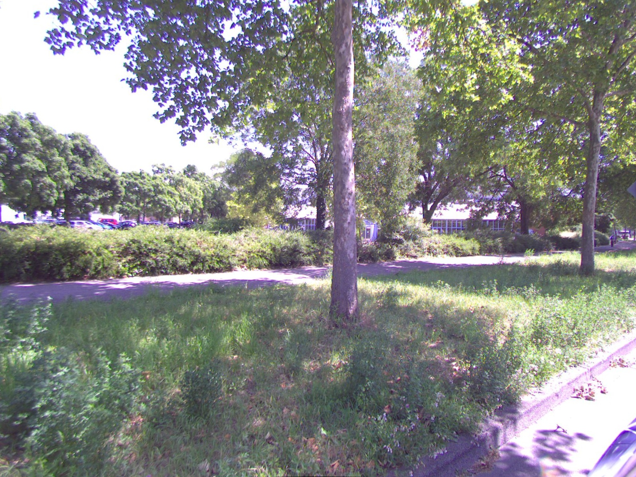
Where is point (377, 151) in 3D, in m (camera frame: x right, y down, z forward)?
(2.43, -3.37, 15.89)

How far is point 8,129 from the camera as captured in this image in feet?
101

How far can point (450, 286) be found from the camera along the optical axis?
8.71 metres

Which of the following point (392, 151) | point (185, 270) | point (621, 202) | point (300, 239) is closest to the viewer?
point (185, 270)

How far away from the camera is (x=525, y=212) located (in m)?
37.7

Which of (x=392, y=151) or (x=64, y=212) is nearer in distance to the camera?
(x=392, y=151)

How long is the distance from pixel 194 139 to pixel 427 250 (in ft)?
50.3

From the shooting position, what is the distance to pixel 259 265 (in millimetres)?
13307

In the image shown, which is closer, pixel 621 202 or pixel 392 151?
pixel 392 151

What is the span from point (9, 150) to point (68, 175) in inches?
335

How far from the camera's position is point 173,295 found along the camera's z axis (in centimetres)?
737

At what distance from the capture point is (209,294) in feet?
25.2

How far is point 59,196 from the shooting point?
1317 inches

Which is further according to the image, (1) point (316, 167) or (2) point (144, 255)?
(1) point (316, 167)

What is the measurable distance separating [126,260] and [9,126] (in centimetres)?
2499

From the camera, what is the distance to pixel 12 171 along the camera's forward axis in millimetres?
29146

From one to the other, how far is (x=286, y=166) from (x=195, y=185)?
59.4 m

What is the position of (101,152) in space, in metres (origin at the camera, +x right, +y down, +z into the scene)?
(-22.10, -8.47, 40.29)

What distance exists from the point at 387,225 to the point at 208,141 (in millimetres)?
9781

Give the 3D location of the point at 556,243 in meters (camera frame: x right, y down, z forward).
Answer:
(20.19, 0.43, 33.24)

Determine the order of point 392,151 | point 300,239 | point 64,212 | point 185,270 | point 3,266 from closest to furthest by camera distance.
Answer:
1. point 3,266
2. point 185,270
3. point 300,239
4. point 392,151
5. point 64,212

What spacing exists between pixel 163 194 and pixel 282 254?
45.7 meters

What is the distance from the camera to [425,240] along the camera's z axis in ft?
74.8
